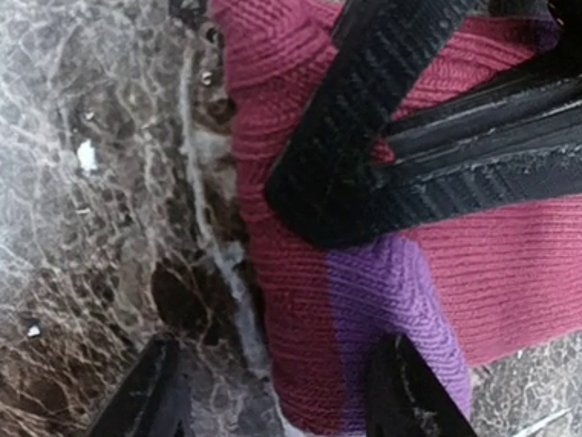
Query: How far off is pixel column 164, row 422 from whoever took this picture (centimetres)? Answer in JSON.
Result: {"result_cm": 6.7}
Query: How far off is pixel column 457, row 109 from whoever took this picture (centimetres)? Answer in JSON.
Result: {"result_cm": 8.5}
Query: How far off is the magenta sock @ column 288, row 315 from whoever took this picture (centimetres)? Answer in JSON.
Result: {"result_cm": 9.3}
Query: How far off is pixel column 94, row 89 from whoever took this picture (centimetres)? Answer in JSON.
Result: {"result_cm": 8.3}
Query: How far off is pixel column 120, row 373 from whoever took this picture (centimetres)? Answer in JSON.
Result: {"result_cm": 9.5}
